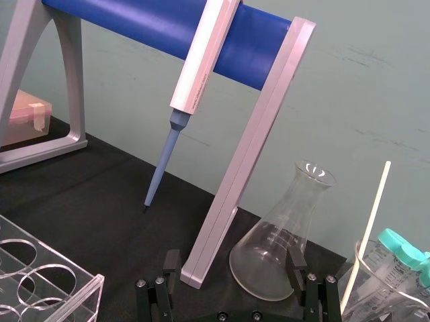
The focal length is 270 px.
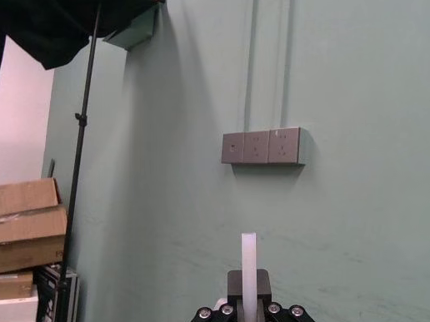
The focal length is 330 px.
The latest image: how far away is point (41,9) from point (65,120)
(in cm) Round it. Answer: 122
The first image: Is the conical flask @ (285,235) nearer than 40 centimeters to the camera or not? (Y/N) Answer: Y
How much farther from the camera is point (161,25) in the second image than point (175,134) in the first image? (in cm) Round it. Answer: 113
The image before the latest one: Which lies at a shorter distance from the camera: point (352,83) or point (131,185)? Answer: point (131,185)
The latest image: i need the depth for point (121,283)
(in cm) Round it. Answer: 139
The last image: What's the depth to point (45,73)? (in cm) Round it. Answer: 244
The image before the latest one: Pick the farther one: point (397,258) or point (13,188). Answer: point (13,188)
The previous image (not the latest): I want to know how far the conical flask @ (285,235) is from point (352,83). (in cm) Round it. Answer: 44
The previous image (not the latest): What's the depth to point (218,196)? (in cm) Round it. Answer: 26
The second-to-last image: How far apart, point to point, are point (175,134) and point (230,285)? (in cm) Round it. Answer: 18
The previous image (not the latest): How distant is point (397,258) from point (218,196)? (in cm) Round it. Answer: 18
